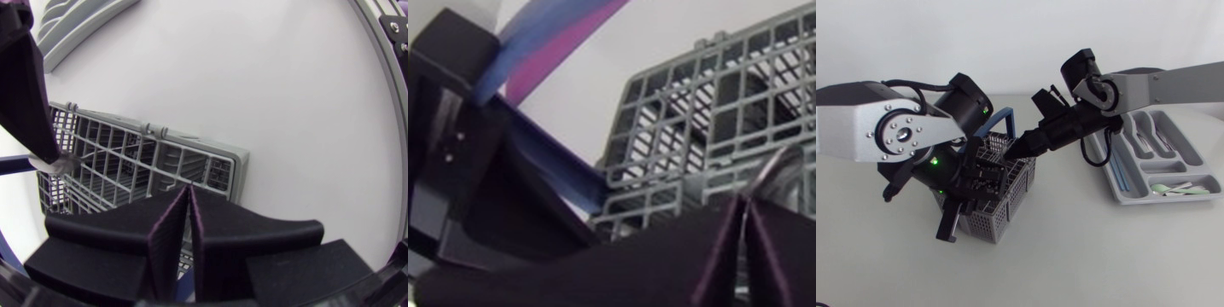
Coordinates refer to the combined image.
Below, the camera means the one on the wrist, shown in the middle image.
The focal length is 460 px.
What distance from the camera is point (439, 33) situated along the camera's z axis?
117mm

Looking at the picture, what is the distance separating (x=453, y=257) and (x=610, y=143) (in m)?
0.104

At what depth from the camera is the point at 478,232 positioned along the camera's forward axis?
15.2 cm

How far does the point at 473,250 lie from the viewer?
6.06 inches

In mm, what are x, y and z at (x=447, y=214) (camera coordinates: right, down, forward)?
(-53, 20, 140)

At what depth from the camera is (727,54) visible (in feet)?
0.686

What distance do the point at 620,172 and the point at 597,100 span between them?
1.022ft

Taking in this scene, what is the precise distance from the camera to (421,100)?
0.125 m

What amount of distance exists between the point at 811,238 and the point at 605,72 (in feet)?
1.608

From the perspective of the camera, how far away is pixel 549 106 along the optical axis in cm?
61.1

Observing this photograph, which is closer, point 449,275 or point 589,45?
point 449,275

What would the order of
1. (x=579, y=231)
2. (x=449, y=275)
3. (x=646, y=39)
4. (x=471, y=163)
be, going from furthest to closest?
(x=646, y=39)
(x=579, y=231)
(x=471, y=163)
(x=449, y=275)

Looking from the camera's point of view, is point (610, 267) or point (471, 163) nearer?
point (610, 267)

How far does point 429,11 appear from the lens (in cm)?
254.0

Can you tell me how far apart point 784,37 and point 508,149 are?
12.7 centimetres

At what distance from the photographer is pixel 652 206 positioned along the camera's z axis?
0.611 ft

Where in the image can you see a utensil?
[772,167]

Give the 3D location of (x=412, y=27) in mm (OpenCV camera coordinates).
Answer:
(-1179, -648, 2416)
